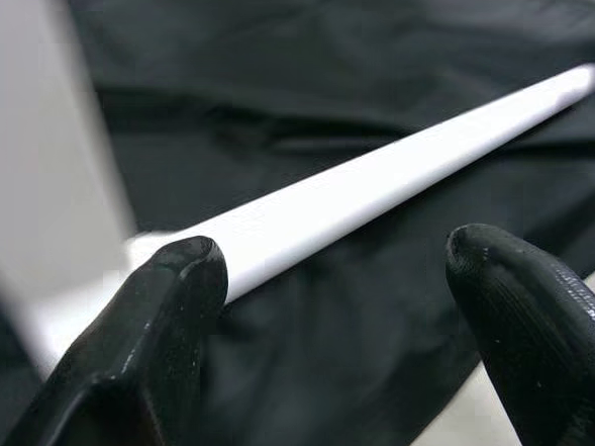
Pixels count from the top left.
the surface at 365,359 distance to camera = 18.1 centimeters.
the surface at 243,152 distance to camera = 25.4 centimeters.
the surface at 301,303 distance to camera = 18.4 centimeters.
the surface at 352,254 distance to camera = 20.1 centimeters.
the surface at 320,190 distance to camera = 18.7 centimeters.
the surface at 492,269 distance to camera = 7.9 centimeters.
